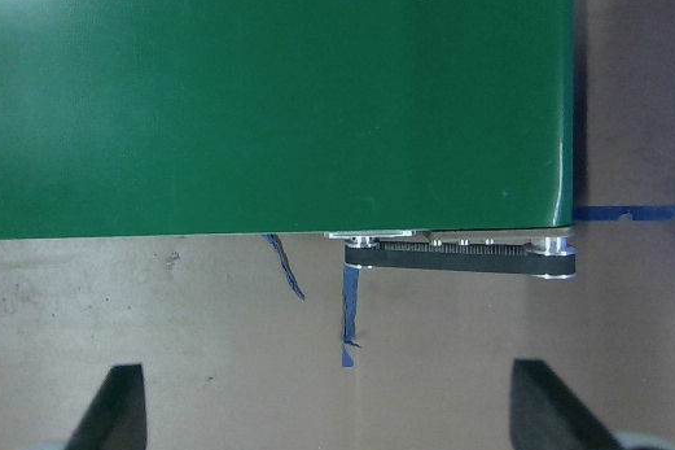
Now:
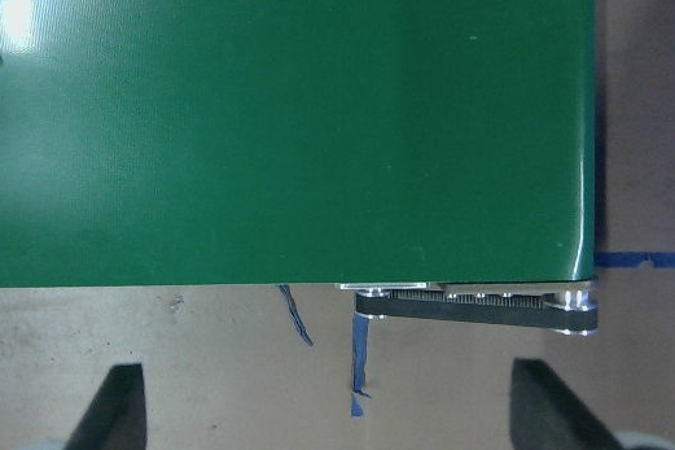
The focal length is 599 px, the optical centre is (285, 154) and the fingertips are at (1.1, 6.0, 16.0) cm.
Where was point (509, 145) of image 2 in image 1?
[491, 99]
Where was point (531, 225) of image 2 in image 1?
[513, 175]
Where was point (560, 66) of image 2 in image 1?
[540, 19]
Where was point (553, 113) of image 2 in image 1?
[534, 66]
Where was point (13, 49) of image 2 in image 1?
out of view
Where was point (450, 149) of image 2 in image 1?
[433, 102]
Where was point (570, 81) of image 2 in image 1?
[550, 34]
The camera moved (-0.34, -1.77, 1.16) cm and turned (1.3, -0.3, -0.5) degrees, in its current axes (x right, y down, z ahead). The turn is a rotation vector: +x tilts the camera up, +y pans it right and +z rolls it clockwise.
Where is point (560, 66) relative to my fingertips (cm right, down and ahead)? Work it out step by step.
Match in image 1: (540, 19)
Lens distortion: small
Without the rotation = (540, 19) rotated by (-1.3, 0.3, 0.5) degrees = (544, 35)
Disparity in y = 35 − 66 = -31 px
Pixels from centre = 35 − 154 = -119 px
Depth = (focal length × move down − pixels from centre × move ahead) ÷ disparity = (599 × (-1.77) − (-119) × 1.16) ÷ (-31) = (-1060.23 − (-138.04)) ÷ (-31) = -922.19 ÷ (-31) = 29.7 cm
Right of the camera = (x − centre x) × depth ÷ focal length = (560 − 285) × 29.7 ÷ 599 = 13.6 cm
Down from the camera = (y − centre y) × depth ÷ focal length = (66 − 154) × 29.7 ÷ 599 = -4.4 cm
From the fingertips = (right, down, depth) − fingertips = (13.6, -4.4, 29.7) − (1.1, 6.0, 16.0) = (12.5, -10.4, 13.7) cm
Between the fingers? no
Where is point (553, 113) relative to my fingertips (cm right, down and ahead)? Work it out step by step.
Match in image 1: (534, 66)
Lens distortion: small
Without the rotation = (534, 66) rotated by (-1.3, 0.3, 0.5) degrees = (538, 82)
Disparity in y = 82 − 113 = -31 px
Pixels from centre = 82 − 154 = -72 px
Depth = (focal length × move down − pixels from centre × move ahead) ÷ disparity = (599 × (-1.77) − (-72) × 1.16) ÷ (-31) = (-1060.23 − (-83.52)) ÷ (-31) = -976.71 ÷ (-31) = 31.5 cm
Right of the camera = (x − centre x) × depth ÷ focal length = (553 − 285) × 31.5 ÷ 599 = 14.1 cm
Down from the camera = (y − centre y) × depth ÷ focal length = (113 − 154) × 31.5 ÷ 599 = -2.2 cm
From the fingertips = (right, down, depth) − fingertips = (14.1, -2.2, 31.5) − (1.1, 6.0, 16.0) = (13.0, -8.2, 15.5) cm
Between the fingers? no
